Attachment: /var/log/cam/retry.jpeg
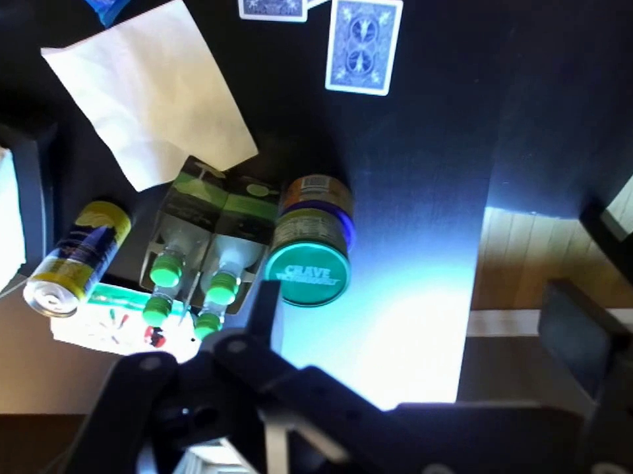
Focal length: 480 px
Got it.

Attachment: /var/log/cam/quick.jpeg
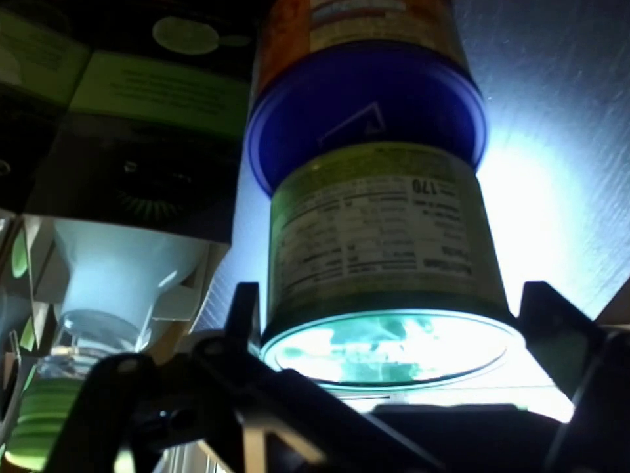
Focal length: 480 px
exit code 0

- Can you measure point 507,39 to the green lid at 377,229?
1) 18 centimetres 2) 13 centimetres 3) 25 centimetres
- 2)
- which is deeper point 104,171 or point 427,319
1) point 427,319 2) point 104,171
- 2)
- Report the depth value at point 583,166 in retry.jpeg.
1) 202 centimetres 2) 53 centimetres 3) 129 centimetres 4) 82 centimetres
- 4)
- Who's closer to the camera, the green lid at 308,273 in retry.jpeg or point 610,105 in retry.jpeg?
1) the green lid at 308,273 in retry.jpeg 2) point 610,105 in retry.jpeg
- 1)
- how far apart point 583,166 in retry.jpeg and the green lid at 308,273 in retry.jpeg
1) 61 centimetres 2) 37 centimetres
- 1)
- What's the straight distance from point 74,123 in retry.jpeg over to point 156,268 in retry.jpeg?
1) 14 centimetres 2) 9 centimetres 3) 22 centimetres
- 3)
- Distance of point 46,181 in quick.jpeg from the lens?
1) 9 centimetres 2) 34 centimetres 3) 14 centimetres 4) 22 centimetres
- 3)
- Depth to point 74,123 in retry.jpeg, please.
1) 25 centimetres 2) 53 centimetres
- 2)
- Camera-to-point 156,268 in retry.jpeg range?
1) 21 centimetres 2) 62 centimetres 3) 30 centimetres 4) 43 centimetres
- 4)
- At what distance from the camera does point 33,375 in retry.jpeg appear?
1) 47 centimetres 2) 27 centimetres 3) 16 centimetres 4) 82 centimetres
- 4)
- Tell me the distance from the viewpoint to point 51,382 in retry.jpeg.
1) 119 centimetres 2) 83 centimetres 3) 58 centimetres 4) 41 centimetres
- 2)
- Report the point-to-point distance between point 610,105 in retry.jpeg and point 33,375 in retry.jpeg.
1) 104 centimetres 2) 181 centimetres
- 1)
